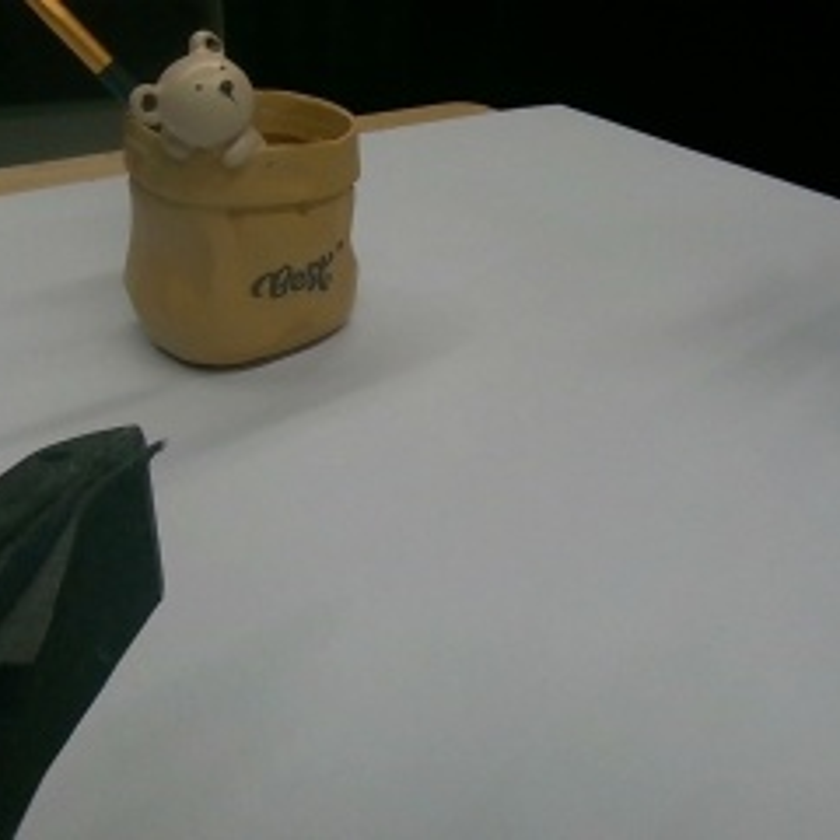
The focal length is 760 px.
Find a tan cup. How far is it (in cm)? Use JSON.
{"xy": [239, 260], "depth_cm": 24.5}
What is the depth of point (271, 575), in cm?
19.7
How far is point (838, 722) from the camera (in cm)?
17.9
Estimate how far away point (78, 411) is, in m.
0.244
